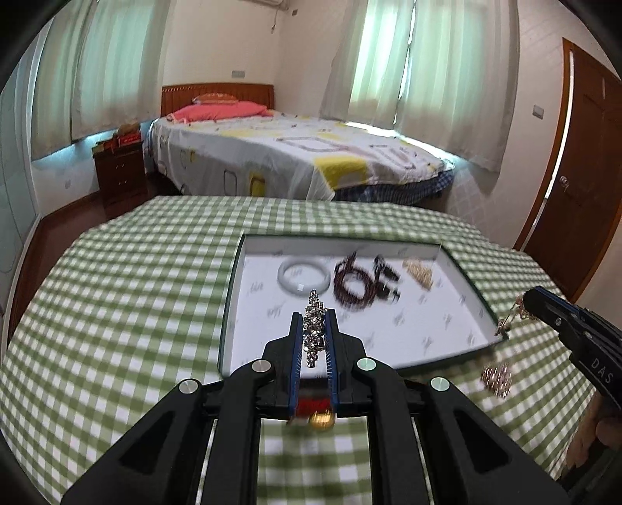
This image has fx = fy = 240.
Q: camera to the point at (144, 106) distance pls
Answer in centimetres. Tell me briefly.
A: 136.5 centimeters.
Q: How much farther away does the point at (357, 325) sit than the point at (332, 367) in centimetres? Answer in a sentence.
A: The gap is 18.4 centimeters.
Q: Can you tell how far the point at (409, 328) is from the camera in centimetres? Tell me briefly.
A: Estimated at 26.5 centimeters.
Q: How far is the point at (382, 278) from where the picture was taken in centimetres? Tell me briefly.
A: 33.3 centimeters, roughly.
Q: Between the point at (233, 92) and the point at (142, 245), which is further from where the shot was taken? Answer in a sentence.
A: The farther one is the point at (233, 92).
